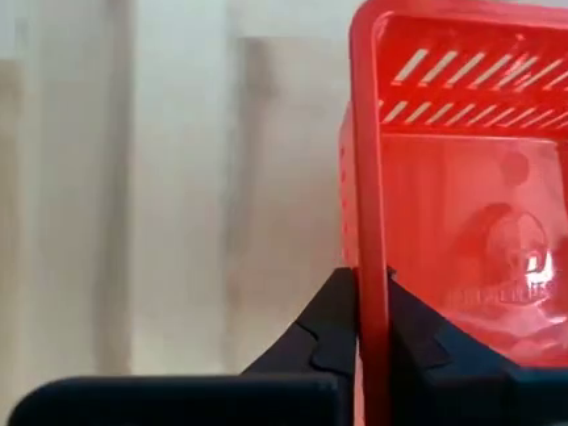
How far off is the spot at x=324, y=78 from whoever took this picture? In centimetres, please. Maybe 18.2 cm.
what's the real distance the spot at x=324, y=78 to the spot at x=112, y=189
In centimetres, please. Approximately 10.0 cm.
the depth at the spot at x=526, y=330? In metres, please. 0.166 m from the camera.
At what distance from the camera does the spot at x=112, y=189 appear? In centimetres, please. The camera is 18.2 cm from the spot at x=112, y=189.
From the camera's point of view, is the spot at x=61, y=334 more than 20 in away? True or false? false
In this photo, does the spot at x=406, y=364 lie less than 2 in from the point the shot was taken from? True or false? false
